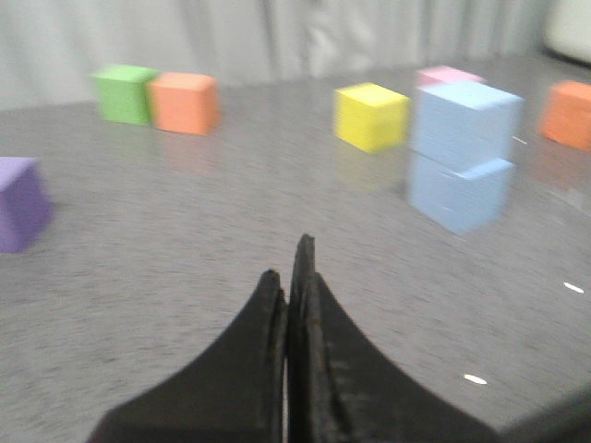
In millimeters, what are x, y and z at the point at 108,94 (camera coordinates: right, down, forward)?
(-250, -142, 607)

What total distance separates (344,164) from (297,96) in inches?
9.34

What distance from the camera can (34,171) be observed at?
40.3 cm

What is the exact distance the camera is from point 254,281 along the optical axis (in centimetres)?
36.0

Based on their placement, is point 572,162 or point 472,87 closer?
point 472,87

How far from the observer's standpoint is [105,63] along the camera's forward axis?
0.68m

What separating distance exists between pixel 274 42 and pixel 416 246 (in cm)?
48.9

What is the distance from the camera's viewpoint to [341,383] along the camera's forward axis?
6.8cm

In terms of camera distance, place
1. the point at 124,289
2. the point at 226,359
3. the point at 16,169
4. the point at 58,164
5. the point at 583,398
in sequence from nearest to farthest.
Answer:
the point at 226,359, the point at 583,398, the point at 124,289, the point at 16,169, the point at 58,164

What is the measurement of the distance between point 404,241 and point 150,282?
0.22 m

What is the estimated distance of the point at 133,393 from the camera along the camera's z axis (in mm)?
275

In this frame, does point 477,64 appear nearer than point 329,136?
No

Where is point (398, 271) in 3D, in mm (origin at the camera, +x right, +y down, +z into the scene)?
(84, 58, 373)

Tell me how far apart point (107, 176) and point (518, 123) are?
1.808 feet

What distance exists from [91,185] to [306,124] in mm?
291

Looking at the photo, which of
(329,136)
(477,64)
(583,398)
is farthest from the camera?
(477,64)

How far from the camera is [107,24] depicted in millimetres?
659

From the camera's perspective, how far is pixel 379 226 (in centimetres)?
42.6

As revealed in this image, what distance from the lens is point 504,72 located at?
85.3 cm

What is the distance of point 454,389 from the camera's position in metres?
0.28

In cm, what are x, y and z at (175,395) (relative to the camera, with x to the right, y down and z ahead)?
(-1.7, 2.7, 6.3)

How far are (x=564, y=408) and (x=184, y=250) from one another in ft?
0.98

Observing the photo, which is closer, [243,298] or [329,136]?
[243,298]
